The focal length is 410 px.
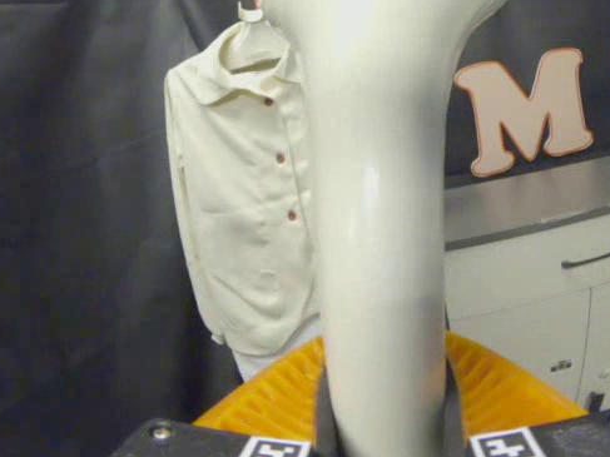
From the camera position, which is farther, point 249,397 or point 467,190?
point 467,190

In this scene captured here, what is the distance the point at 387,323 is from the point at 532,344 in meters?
0.632

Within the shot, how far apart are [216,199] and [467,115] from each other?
0.594m

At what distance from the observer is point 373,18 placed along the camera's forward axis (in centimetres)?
8.6

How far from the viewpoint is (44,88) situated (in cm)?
67.3

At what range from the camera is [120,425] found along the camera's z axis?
2.323ft

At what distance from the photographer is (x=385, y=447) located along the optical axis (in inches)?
3.65

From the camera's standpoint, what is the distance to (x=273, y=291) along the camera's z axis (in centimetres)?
66.6

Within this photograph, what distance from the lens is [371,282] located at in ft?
0.305

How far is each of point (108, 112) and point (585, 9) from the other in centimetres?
115.0

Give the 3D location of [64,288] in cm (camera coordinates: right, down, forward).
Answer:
(-47.0, 15.1, 69.0)

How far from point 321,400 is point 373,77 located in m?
0.096

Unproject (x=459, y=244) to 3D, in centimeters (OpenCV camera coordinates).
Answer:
(21.0, 3.0, 54.1)

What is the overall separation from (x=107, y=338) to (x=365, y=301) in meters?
0.795

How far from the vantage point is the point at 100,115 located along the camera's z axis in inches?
30.00

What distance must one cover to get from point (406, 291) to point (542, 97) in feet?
3.076

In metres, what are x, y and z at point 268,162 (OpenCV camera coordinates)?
(-0.057, -0.114, 0.618)

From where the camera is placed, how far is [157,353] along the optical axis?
782mm

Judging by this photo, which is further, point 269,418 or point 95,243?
point 95,243

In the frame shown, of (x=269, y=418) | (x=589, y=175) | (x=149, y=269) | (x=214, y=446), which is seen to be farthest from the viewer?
(x=149, y=269)

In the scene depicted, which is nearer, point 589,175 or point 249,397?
point 249,397

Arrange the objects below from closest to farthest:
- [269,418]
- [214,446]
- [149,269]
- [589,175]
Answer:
[214,446]
[269,418]
[589,175]
[149,269]

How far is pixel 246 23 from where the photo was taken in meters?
0.593
